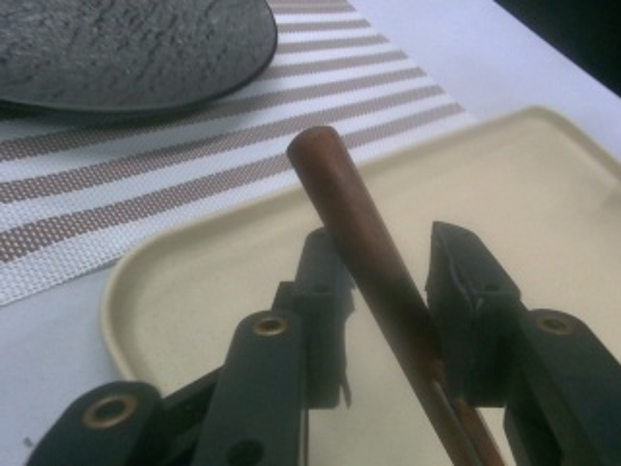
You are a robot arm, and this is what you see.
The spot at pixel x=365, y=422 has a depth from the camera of 14.7 centimeters.
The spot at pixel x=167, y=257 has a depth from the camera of 16.1 centimeters.
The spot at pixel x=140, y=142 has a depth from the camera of 19.9 centimeters.
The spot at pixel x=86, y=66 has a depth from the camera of 20.5 centimeters.
